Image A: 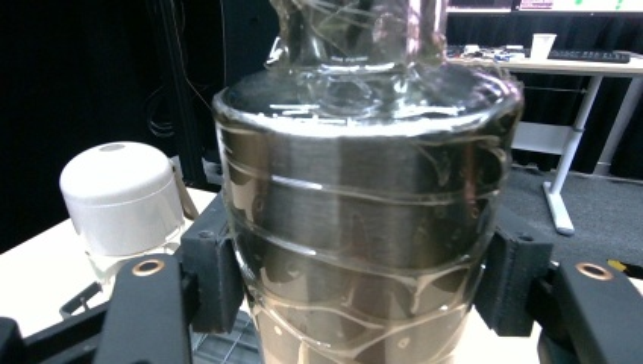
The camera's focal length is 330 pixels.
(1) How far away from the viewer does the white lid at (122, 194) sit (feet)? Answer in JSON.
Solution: {"result_ft": 0.6}
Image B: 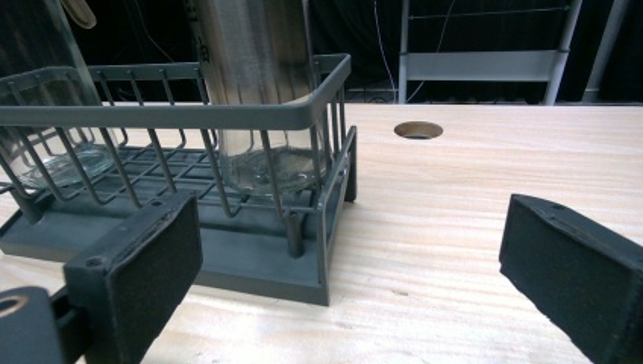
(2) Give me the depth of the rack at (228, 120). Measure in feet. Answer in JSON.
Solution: {"result_ft": 0.4}
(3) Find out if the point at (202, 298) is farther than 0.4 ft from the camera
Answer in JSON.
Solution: {"result": true}
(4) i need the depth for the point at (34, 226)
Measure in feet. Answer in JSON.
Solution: {"result_ft": 0.7}
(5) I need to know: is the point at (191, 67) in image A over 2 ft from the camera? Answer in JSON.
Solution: {"result": true}
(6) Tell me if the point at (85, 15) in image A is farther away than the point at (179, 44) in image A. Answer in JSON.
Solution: {"result": false}
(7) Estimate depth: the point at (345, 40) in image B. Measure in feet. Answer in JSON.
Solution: {"result_ft": 6.9}
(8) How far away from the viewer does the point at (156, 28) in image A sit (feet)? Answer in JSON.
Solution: {"result_ft": 4.4}
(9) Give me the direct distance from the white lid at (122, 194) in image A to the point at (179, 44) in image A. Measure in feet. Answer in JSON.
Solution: {"result_ft": 4.8}
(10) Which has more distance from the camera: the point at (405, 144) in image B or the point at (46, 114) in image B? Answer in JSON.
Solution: {"result": "point at (405, 144) in image B"}
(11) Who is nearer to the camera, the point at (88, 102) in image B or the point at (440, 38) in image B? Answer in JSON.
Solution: {"result": "point at (88, 102) in image B"}
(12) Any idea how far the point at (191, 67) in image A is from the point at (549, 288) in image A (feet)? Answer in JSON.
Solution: {"result_ft": 5.6}
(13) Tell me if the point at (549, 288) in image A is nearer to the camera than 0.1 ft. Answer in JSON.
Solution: {"result": false}
